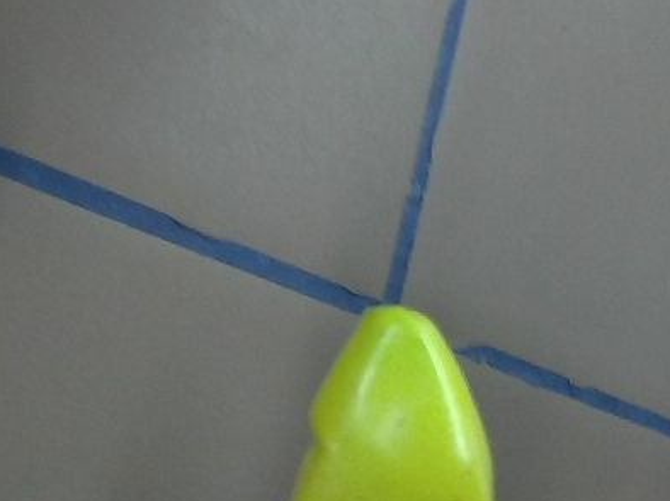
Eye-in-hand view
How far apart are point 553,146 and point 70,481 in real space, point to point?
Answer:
~29 cm
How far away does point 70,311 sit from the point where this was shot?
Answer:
~29 cm
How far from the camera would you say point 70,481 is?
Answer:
~28 cm
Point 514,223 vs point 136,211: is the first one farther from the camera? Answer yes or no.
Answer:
yes
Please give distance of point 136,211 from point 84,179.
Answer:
~2 cm
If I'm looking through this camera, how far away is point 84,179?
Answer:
~29 cm
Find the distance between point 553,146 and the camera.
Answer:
~43 cm
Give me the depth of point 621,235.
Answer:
~46 cm
